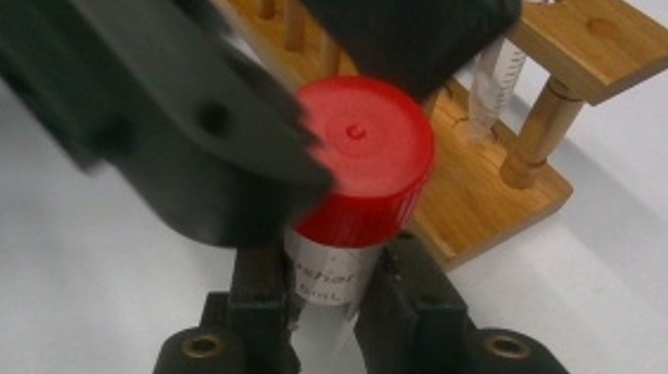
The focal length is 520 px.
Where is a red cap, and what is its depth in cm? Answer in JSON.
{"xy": [368, 121], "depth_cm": 5.5}
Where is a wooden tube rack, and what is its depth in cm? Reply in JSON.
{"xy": [600, 46], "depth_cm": 15.2}
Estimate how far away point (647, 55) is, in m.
0.150
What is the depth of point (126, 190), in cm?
23.2
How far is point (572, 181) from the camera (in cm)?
23.4
